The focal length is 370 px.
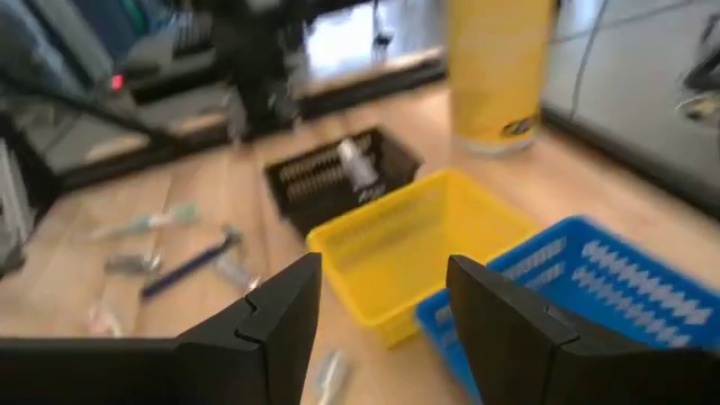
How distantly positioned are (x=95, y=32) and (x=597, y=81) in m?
5.037

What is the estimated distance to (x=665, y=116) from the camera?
192.0 centimetres

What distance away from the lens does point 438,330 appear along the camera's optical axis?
0.243m

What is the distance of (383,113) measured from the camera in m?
0.609

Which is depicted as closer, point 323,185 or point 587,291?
point 587,291

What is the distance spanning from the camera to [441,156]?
18.74 inches

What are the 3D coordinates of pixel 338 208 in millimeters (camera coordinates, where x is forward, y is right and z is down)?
(366, -19, 3)

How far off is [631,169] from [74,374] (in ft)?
1.548

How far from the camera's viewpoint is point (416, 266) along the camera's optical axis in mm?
339

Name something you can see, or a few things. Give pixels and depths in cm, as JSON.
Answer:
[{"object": "yellow bin", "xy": [401, 243], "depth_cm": 36.4}]

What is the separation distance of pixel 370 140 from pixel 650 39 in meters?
3.278

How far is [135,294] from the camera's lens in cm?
38.4

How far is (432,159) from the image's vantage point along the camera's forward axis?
1.559ft

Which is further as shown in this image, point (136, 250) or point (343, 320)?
point (136, 250)

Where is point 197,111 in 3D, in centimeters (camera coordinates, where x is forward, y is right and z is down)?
(78.0, -34.3, -20.1)

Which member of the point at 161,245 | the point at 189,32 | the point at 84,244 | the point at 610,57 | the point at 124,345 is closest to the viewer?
the point at 124,345

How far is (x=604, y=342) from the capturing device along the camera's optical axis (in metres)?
0.059

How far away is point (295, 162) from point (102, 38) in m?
5.096
